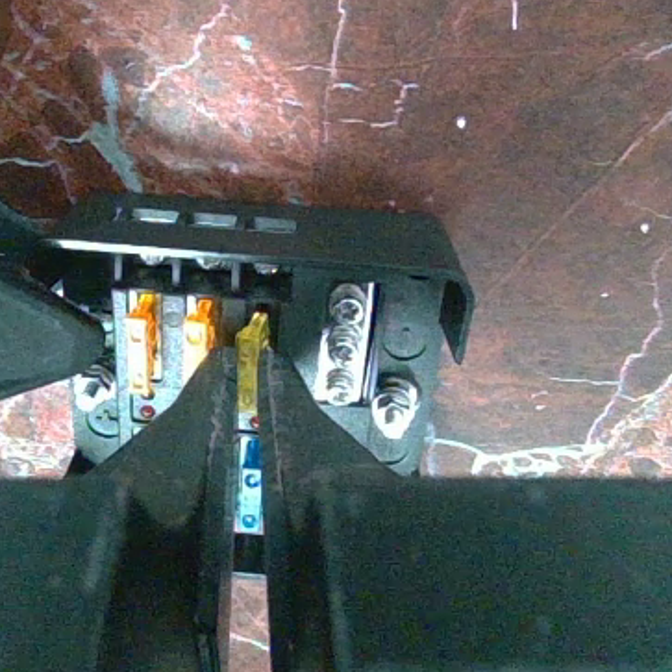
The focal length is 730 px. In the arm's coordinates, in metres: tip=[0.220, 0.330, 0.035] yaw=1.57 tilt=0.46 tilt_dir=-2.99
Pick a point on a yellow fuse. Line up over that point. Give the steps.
Yellow fuse: pixel (143, 319)
Going straight down, the gripper lands at: (233, 343)
Gap right in the image ≈ -0.017 m
Gap up in the image ≈ 0.009 m
Image right, in the arm's axes = (cos(yaw), sin(yaw)) = (cos(1.57), sin(1.57)) = (0.001, 1.000)
Image up, in the arm's axes = (-sin(yaw), cos(yaw)) = (-1.000, 0.001)
Move = gap right * image right + gap up * image up = -0.017 * (0.001, 1.000) + 0.009 * (-1.000, 0.001) = (-0.009, -0.017) m
Target = tip + move = (0.220, 0.330) + (-0.009, -0.017) = (0.211, 0.313) m
Distance to move = sqrt((-0.009)^2 + (-0.017)^2) = 0.019 m
Lined up before moving (within 0.02 m)? 0.019 < 0.02, so yes
